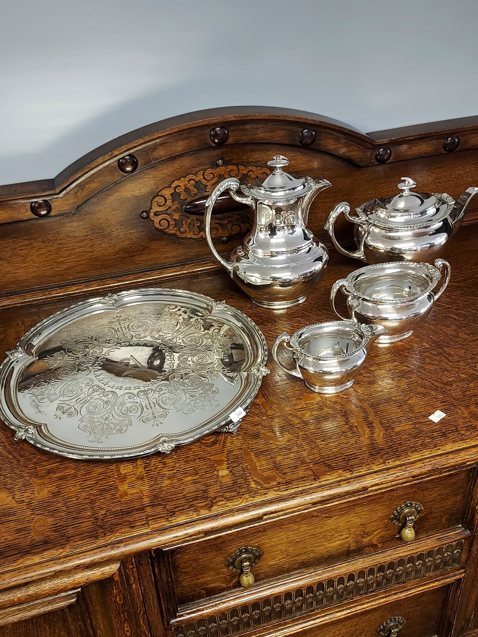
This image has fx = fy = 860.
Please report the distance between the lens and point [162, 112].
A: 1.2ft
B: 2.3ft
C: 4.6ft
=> C
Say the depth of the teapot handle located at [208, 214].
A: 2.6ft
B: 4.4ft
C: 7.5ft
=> B
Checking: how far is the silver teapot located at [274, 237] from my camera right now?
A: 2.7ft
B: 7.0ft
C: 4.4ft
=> C
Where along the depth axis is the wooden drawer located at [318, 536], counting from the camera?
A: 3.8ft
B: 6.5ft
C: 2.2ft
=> A
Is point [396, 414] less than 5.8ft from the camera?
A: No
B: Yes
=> B
